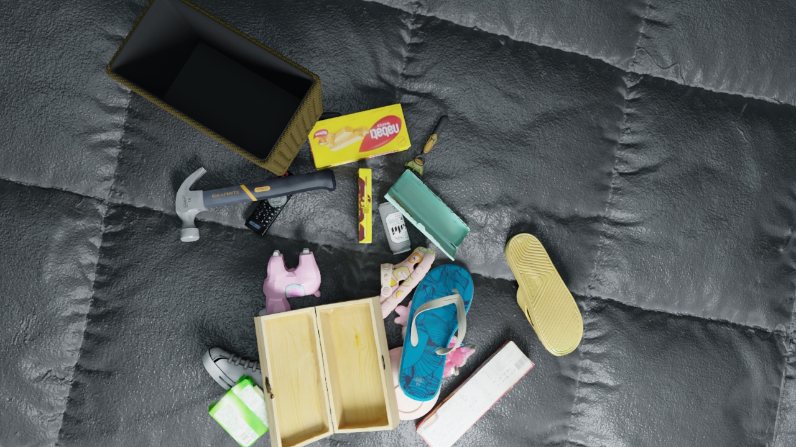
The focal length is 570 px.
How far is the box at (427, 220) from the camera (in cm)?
115.0
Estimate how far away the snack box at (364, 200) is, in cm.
115.5
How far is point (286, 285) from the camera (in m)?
1.10
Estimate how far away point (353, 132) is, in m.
1.14
